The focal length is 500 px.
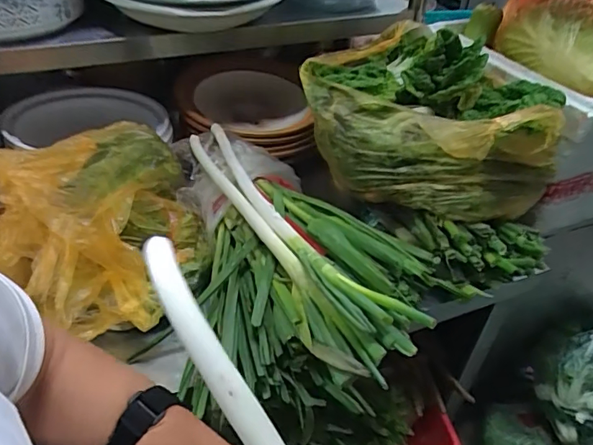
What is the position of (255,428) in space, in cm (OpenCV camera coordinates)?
(-2.5, 12.6, 30.3)

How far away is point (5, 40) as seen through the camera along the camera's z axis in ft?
2.676

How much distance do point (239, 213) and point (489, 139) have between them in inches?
14.86

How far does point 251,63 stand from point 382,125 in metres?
0.505

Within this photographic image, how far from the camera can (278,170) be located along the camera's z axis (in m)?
0.904

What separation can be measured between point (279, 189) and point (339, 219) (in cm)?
12.9

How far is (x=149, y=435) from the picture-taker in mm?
356

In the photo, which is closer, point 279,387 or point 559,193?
point 279,387

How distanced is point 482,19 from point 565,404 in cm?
99.0

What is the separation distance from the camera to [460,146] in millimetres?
718

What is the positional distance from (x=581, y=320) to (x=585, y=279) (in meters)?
0.222

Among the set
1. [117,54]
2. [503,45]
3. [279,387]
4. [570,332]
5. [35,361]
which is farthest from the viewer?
[570,332]

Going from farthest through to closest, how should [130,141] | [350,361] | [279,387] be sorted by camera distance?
[130,141], [279,387], [350,361]

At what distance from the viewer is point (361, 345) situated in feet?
1.819

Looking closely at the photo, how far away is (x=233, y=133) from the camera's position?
989 mm

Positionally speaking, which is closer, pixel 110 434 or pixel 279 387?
pixel 110 434

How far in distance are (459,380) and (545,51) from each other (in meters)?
0.690

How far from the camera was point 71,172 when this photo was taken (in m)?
0.731

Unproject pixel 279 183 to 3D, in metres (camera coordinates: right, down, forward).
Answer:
(-0.030, -0.070, 0.880)

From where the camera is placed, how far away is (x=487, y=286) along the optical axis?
2.781ft

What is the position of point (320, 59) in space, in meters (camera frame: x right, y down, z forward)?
(0.044, -0.301, 0.918)

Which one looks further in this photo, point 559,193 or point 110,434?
point 559,193

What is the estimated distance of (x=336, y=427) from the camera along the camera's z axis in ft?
2.996
